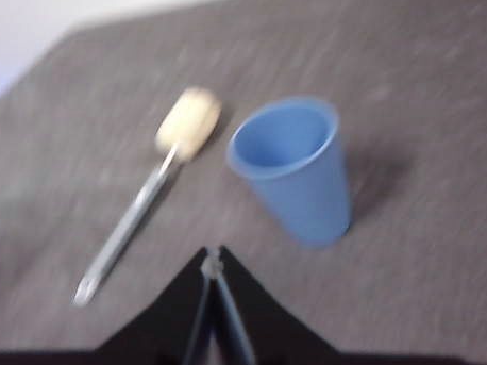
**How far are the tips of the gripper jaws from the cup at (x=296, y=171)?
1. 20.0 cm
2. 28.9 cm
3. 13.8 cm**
1

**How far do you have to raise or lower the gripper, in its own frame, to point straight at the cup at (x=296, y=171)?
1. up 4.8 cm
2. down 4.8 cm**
2

